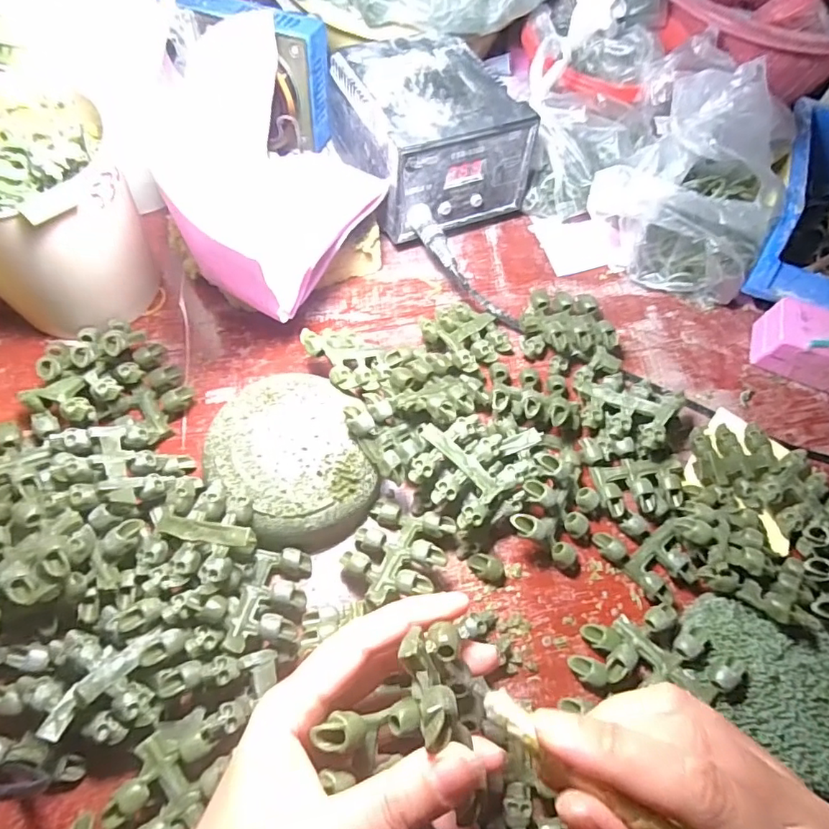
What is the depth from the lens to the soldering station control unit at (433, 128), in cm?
43.5
